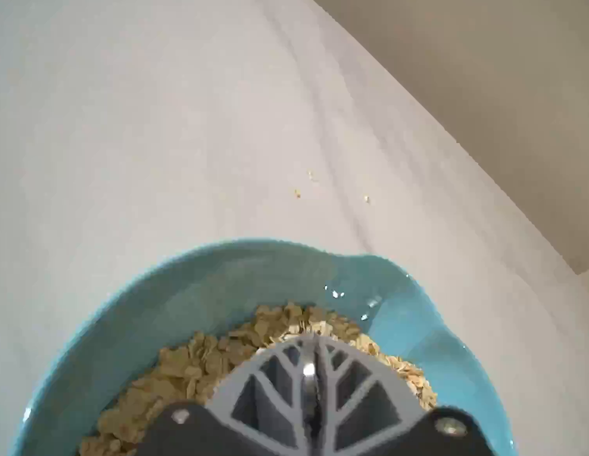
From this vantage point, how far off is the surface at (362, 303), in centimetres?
21.4
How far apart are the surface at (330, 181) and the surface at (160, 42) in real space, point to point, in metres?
0.173
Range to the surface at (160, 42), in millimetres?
279
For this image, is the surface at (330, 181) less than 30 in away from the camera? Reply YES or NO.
YES
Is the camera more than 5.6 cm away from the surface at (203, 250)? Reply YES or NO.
YES
